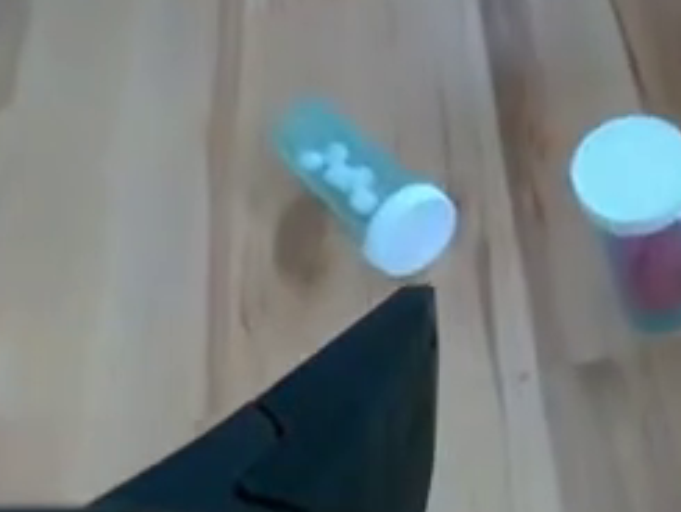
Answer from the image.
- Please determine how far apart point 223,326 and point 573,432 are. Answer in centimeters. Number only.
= 10.8
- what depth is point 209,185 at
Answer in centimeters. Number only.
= 30.6
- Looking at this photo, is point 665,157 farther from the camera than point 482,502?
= No
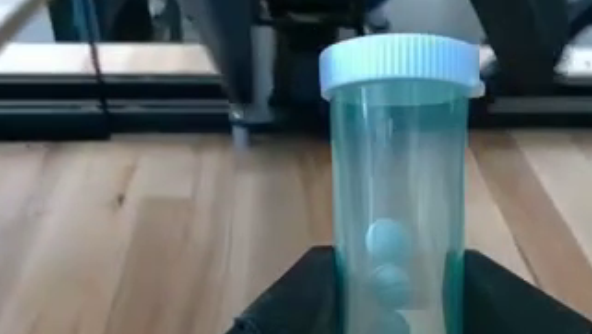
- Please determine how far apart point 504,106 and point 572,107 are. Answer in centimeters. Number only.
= 6.3
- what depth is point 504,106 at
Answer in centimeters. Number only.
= 50.7
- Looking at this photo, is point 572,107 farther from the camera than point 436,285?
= Yes
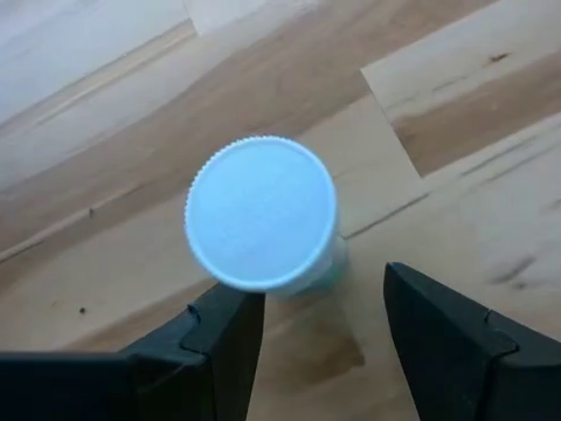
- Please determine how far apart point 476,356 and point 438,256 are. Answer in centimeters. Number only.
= 5.5
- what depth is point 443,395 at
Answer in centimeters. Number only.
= 7.3
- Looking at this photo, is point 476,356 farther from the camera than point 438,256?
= No
